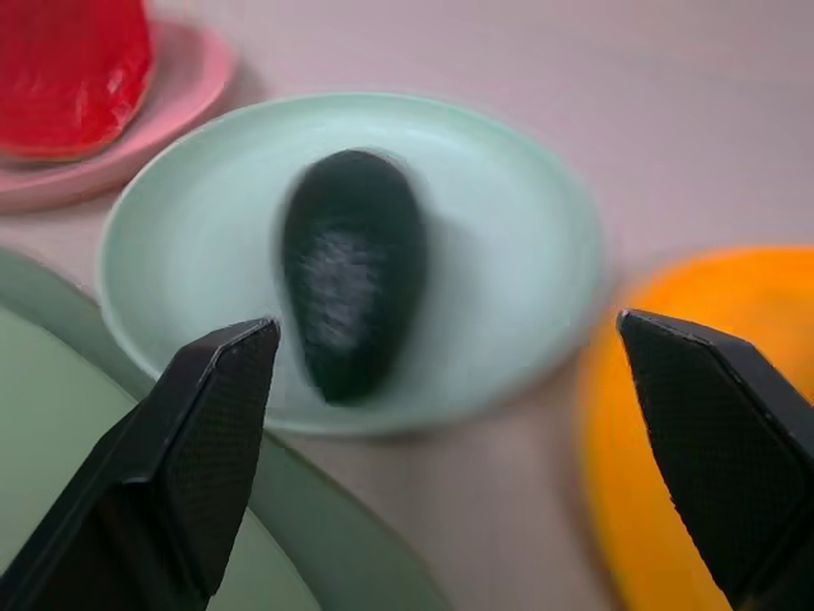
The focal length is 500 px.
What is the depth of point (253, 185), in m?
0.244
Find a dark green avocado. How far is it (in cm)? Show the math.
Pixel: (354, 229)
Edge pixels: (284, 276), (426, 276)
Size in pixels = 426 − 284 = 142 px
True size ≈ 4.6 cm
Distance from the camera = focal length × true size ÷ size in pixels = 500 × 4.6 ÷ 142 = 16.2 cm
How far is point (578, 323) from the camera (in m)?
0.176
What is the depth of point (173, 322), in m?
0.185
